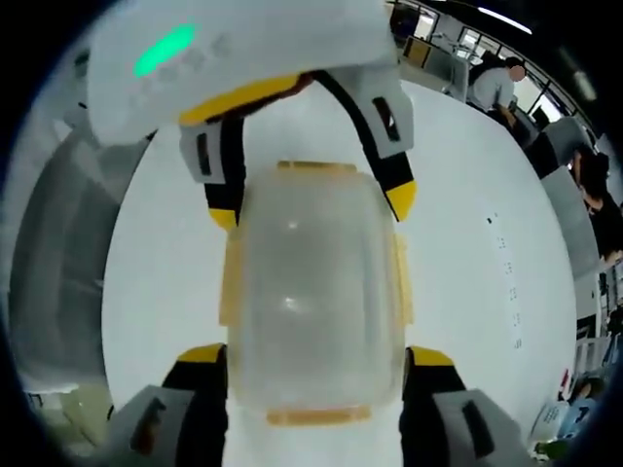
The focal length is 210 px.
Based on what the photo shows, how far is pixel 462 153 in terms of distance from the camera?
0.30 metres

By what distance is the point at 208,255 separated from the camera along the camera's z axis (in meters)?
0.19

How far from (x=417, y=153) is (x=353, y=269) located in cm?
24.5

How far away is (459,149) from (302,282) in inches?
16.13

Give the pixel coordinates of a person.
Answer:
[491, 88]

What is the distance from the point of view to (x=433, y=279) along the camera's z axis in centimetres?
20.0

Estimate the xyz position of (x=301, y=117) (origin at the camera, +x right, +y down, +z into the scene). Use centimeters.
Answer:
(-1.9, -21.4, 28.1)

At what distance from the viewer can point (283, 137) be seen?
0.853ft

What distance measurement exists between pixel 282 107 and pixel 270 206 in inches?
9.79

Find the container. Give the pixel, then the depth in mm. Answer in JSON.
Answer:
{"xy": [311, 292], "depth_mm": 151}

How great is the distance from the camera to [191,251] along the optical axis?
0.635ft

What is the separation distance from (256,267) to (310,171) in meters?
0.10

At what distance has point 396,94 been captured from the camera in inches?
2.66

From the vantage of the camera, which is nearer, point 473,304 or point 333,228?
point 333,228

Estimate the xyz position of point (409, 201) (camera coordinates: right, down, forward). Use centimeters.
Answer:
(6.5, -3.2, 12.4)

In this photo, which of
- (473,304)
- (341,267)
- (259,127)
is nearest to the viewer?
(341,267)

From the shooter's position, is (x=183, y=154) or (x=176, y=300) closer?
(x=183, y=154)

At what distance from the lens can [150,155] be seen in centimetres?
24.7

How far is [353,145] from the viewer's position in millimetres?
263
